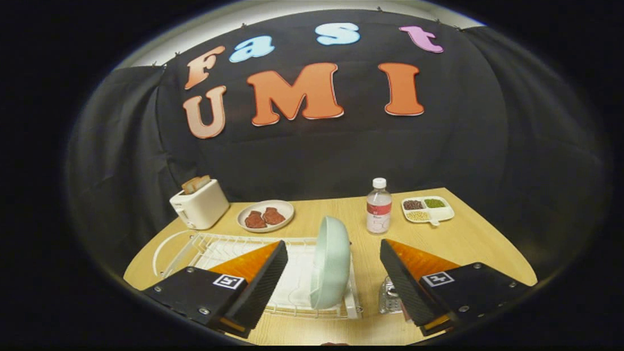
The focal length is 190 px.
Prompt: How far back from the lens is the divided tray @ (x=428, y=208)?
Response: Around 461 millimeters

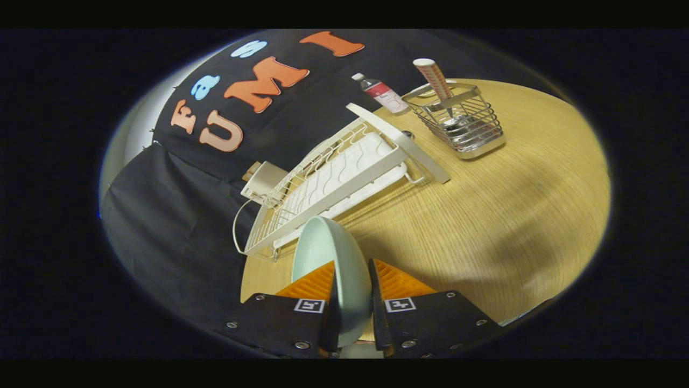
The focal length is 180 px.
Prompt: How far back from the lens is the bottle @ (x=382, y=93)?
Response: Around 358 millimeters

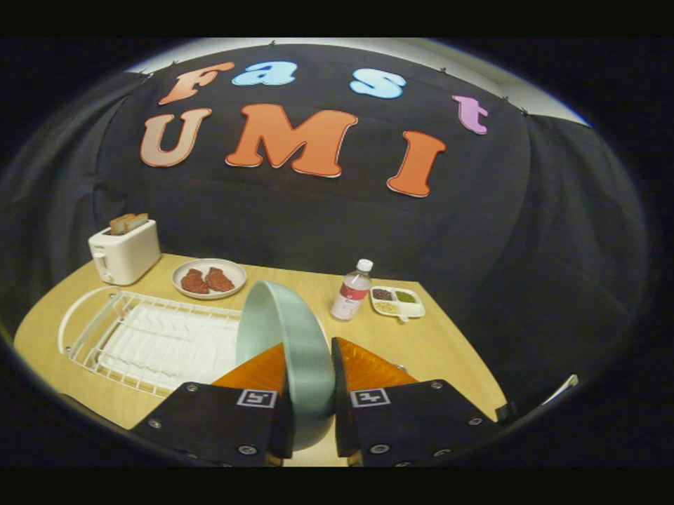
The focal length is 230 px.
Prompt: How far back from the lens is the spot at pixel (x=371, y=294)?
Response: Around 626 millimeters

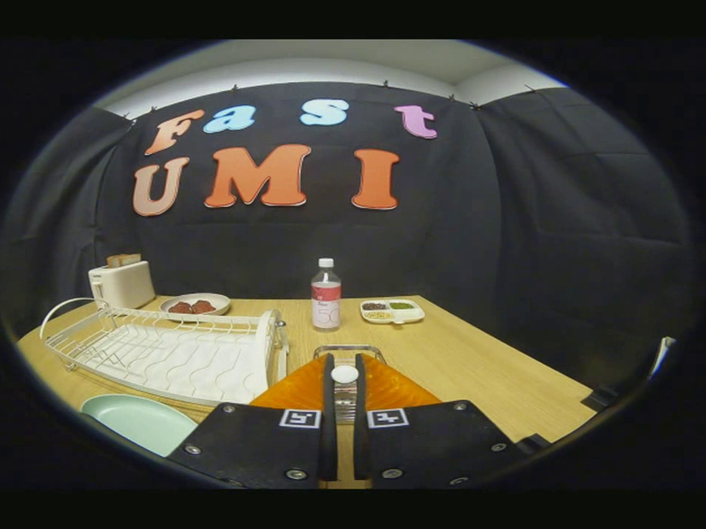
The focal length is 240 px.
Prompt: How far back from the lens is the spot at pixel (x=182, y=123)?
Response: Around 590 millimeters

